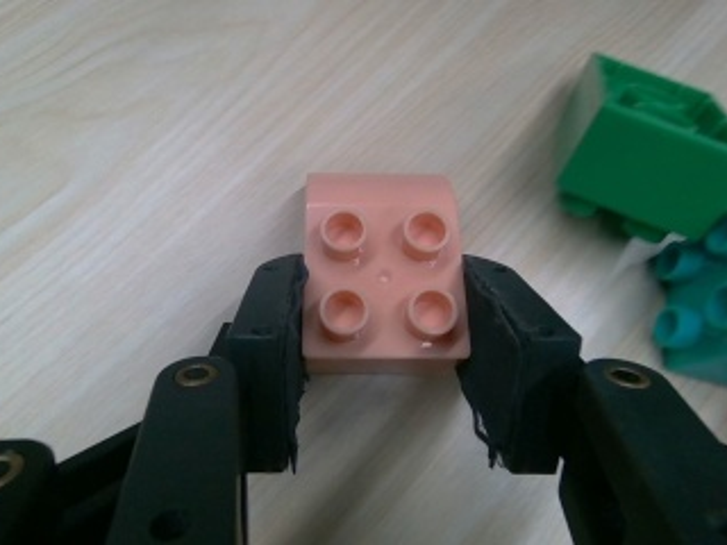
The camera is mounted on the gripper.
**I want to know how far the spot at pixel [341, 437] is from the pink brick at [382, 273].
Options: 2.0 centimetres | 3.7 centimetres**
3.7 centimetres

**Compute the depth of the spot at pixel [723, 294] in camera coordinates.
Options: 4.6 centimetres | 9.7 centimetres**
9.7 centimetres

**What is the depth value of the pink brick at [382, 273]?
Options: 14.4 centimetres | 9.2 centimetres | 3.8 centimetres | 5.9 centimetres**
9.2 centimetres

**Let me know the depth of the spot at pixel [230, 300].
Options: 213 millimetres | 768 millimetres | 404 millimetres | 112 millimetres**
112 millimetres

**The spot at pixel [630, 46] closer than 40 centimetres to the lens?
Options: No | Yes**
Yes

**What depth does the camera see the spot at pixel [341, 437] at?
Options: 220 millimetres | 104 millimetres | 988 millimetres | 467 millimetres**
104 millimetres

